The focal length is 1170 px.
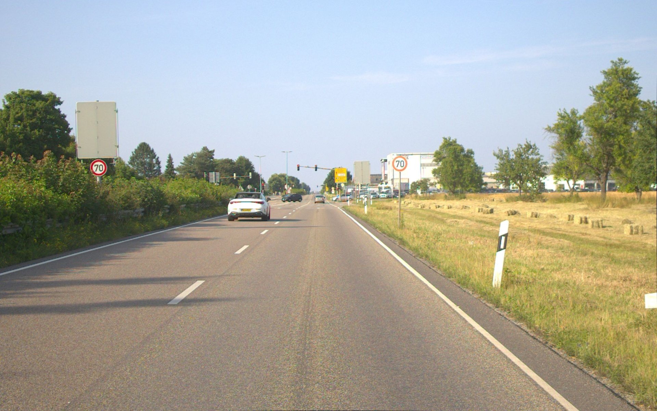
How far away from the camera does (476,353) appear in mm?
10806

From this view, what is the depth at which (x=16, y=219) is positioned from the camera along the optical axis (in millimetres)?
23936

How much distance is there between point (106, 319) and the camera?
13.4 m

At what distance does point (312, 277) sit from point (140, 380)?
1063cm

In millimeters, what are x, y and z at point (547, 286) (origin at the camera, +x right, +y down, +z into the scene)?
(3306, 1260, 17512)

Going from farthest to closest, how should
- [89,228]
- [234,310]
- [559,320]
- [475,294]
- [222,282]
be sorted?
[89,228] → [222,282] → [475,294] → [234,310] → [559,320]

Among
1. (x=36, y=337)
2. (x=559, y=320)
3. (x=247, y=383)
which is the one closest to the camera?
(x=247, y=383)

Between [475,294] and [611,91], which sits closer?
[475,294]

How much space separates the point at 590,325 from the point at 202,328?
13.8 feet

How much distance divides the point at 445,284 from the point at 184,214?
102 feet

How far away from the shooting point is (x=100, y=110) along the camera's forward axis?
139 feet

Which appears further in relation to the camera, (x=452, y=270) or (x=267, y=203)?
(x=267, y=203)

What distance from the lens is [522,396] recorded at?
8638mm

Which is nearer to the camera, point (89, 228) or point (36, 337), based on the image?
point (36, 337)

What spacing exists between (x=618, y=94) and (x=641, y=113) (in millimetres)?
3807

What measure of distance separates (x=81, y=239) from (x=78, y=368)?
759 inches

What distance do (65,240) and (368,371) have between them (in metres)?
18.7

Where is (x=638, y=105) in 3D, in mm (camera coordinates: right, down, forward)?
(20291, -6179, 76226)

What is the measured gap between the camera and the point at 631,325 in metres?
12.3

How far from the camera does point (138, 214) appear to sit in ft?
133

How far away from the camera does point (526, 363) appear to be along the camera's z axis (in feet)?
33.5

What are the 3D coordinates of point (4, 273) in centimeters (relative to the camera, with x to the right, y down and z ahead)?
(-557, 124, 2026)

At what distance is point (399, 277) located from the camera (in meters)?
19.9
